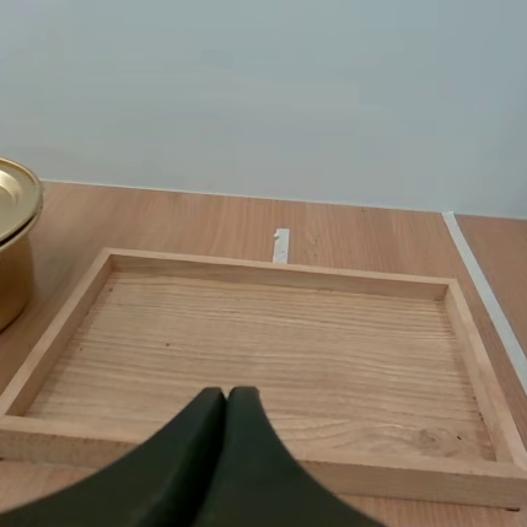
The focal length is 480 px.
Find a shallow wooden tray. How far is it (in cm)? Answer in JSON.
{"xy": [369, 365], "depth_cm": 29.0}
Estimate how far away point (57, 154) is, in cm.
46.5
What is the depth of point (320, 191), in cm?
47.4
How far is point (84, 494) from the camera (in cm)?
6.2
